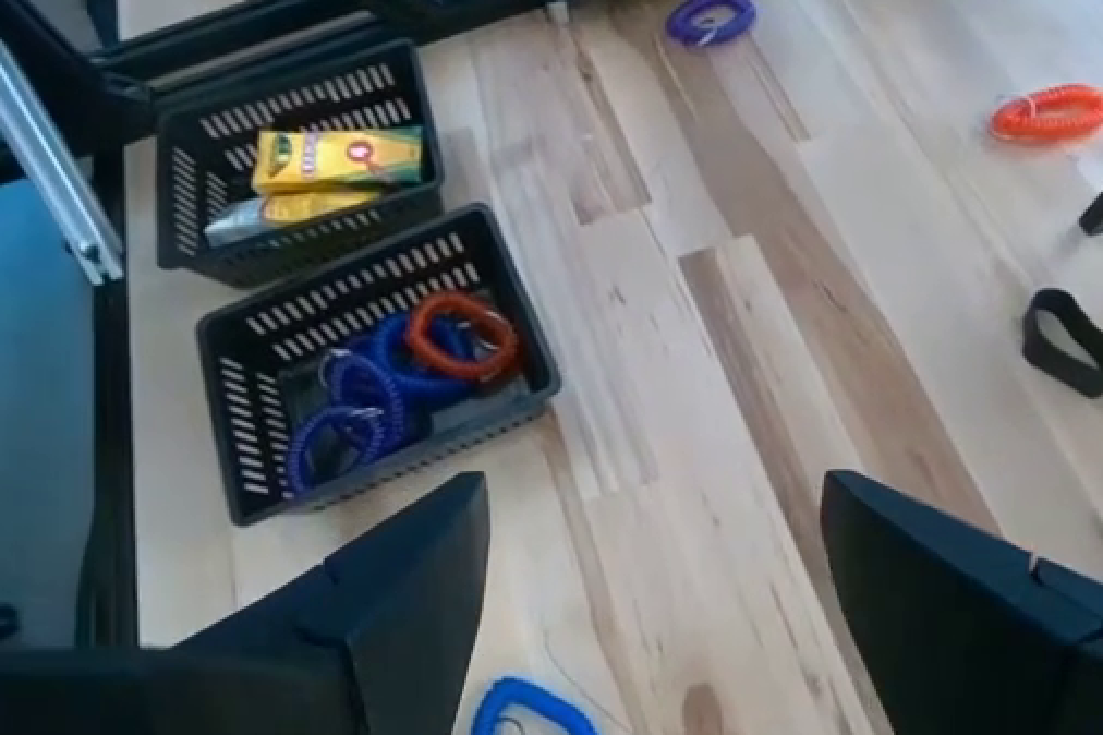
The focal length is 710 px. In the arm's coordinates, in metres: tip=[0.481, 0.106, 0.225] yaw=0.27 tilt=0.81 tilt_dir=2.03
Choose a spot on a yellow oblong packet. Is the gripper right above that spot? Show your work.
Yellow oblong packet: pixel (354, 158)
Spot straight below the gripper: (723, 632)
Gap right in the image ~ -0.191 m
Gap up in the image ~ 0.255 m
Image right, in the arm's axes = (cos(yaw), sin(yaw)) = (cos(0.27), sin(0.27)) = (0.964, 0.267)
Image up, in the arm's axes = (-sin(yaw), cos(yaw)) = (-0.267, 0.964)
Move = gap right * image right + gap up * image up = -0.191 * (0.964, 0.267) + 0.255 * (-0.267, 0.964) = (-0.252, 0.195) m
Goal = tip + move = (0.481, 0.106) + (-0.252, 0.195) = (0.229, 0.301) m
Distance to move = sqrt((-0.252)**2 + 0.195**2) = 0.319 m
Lined up (within 0.02 m)? 0.319 >= 0.02, so no
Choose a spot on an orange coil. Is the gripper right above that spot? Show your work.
Orange coil: pixel (1064, 112)
Spot straight below the gripper: (723, 632)
Gap right in the image ~ 0.208 m
Gap up in the image ~ 0.273 m
Image right, in the arm's axes = (cos(yaw), sin(yaw)) = (cos(0.27), sin(0.27)) = (0.964, 0.267)
Image up, in the arm's axes = (-sin(yaw), cos(yaw)) = (-0.267, 0.964)
Move = gap right * image right + gap up * image up = 0.208 * (0.964, 0.267) + 0.273 * (-0.267, 0.964) = (0.128, 0.319) m
Goal = tip + move = (0.481, 0.106) + (0.128, 0.319) = (0.609, 0.425) m
Distance to move = sqrt(0.128**2 + 0.319**2) = 0.344 m
Lined up (within 0.02 m)? 0.344 >= 0.02, so no
